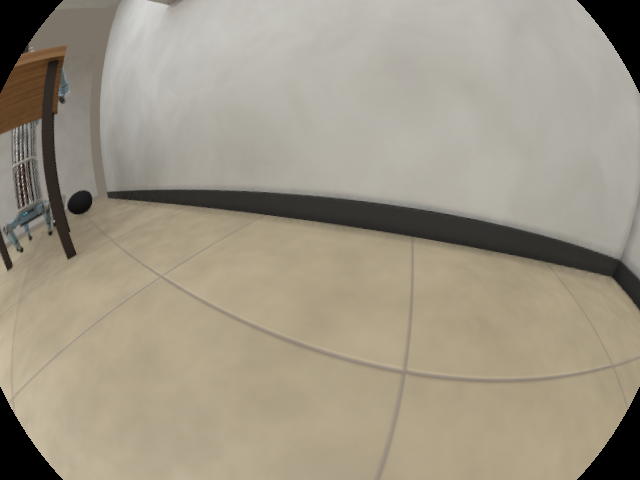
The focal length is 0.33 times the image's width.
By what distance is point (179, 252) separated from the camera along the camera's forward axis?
0.484 meters

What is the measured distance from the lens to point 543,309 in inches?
9.76

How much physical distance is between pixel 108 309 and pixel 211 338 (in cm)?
27.2

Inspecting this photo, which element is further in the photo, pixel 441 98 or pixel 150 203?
pixel 150 203

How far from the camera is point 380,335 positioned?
27.1 centimetres

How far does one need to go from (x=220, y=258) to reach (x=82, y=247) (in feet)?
2.537

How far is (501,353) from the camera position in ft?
0.657

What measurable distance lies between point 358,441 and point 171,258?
1.795 feet

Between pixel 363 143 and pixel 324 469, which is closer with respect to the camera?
pixel 324 469

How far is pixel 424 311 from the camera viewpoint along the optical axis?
0.307 meters

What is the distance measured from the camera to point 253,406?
173 millimetres

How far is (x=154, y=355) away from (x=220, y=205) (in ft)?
2.315

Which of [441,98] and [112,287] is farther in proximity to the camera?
[441,98]

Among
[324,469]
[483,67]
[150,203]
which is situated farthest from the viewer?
[150,203]

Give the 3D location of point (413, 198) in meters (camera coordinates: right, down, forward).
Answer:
(0.262, -0.116, 0.547)

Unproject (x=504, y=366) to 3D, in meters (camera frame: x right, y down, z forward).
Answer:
(0.261, 0.179, 0.179)

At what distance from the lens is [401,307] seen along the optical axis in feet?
1.052

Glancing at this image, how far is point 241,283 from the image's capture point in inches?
14.97

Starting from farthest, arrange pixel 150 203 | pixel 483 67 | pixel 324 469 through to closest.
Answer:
pixel 150 203 → pixel 483 67 → pixel 324 469

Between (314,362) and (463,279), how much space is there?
35.2 centimetres

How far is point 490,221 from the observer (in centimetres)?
47.3

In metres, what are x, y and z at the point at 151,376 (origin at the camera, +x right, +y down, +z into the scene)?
(-0.223, 0.181, 0.175)

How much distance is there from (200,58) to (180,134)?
0.380 metres
